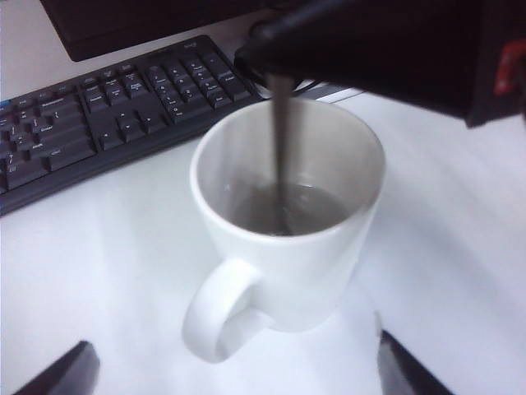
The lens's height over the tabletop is 241 mm.
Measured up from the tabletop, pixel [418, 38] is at 170 mm.
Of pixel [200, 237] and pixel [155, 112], pixel [200, 237] is lower.
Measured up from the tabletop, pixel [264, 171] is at 81 mm.
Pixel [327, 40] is 168 mm above the tabletop.
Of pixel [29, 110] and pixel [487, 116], pixel [29, 110] is lower.
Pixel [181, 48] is 21 mm above the tabletop.
